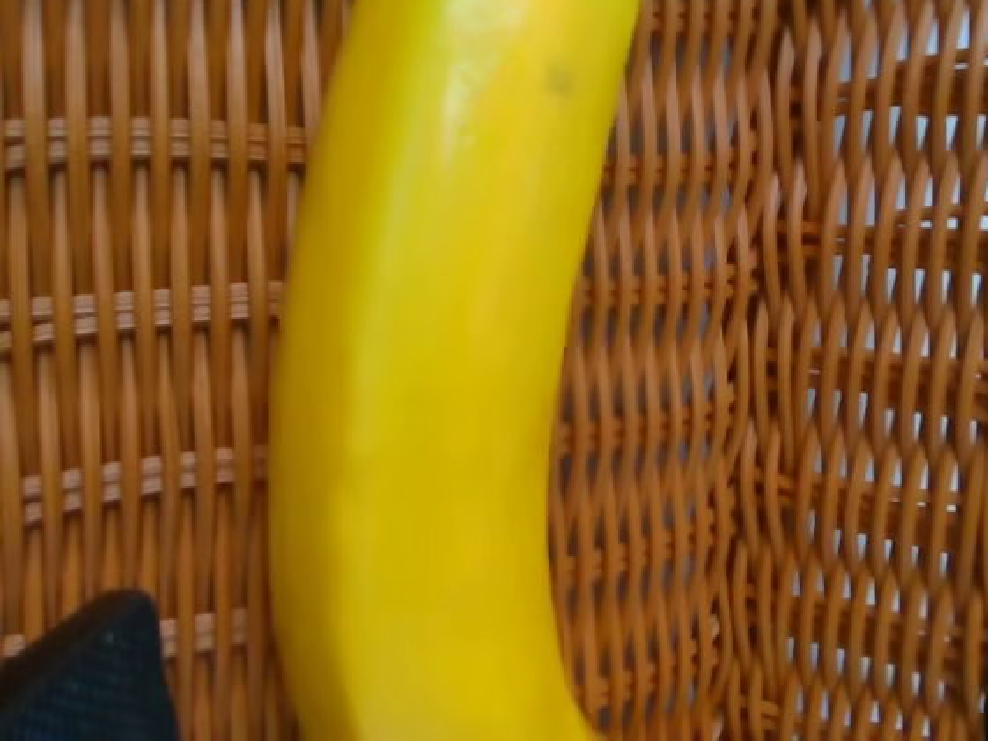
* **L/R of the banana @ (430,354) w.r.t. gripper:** Left
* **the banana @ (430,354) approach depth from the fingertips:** 0.021 m
